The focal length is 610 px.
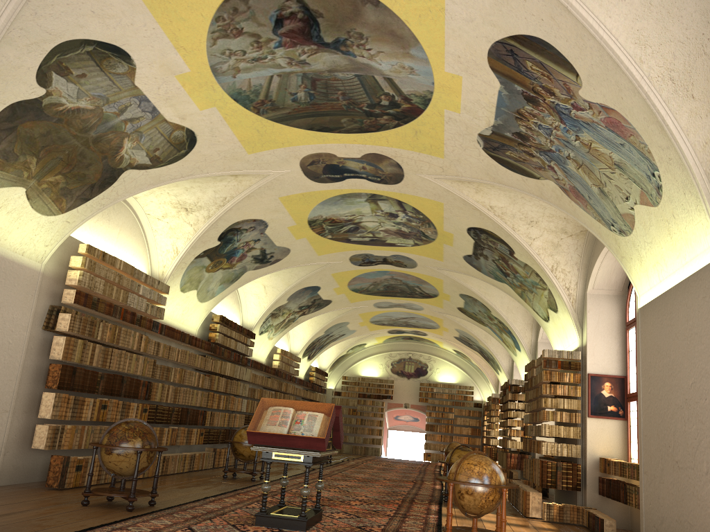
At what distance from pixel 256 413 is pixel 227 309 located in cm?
1301

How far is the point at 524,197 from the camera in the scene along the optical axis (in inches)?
534

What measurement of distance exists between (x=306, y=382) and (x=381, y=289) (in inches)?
357

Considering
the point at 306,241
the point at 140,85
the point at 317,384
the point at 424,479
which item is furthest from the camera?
the point at 317,384

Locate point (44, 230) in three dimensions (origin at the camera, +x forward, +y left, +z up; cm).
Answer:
(1170, 592, 91)

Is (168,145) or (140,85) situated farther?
(168,145)

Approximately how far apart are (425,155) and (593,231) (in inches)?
149

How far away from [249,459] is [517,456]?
9862 mm

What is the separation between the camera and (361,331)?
35.5m

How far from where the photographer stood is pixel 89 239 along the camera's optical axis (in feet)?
44.9

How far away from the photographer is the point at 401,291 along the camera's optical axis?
86.7 feet

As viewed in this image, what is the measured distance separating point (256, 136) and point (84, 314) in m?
5.31

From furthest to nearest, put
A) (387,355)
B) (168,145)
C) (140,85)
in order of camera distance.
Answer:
(387,355) > (168,145) > (140,85)

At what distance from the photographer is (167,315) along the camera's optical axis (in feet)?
57.3

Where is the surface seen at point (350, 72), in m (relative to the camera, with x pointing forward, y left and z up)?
(10.47, 0.08, 3.51)

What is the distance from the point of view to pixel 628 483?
12.1m

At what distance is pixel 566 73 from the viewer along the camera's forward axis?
26.9 ft

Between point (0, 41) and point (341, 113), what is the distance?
5.75 metres

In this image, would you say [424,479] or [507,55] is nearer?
[507,55]

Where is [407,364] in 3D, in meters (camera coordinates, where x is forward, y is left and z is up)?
(40.46, -3.45, -5.65)

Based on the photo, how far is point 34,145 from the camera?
33.8 feet

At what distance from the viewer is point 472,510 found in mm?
9274

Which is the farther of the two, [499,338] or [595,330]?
[499,338]
